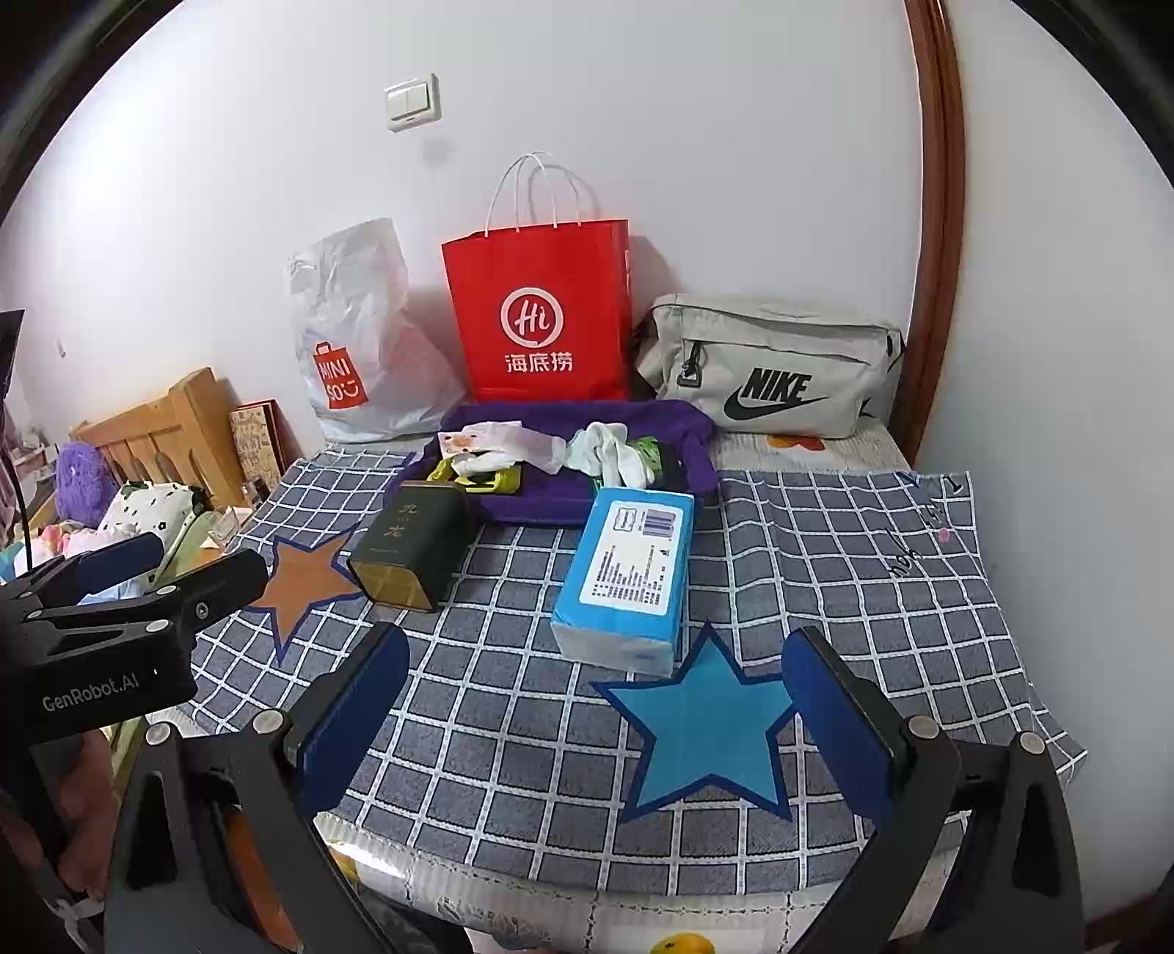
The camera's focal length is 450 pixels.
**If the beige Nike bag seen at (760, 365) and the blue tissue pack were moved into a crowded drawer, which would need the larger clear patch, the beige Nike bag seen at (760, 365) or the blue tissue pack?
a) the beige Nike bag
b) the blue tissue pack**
a) the beige Nike bag

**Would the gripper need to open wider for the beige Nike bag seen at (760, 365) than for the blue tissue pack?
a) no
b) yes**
b) yes

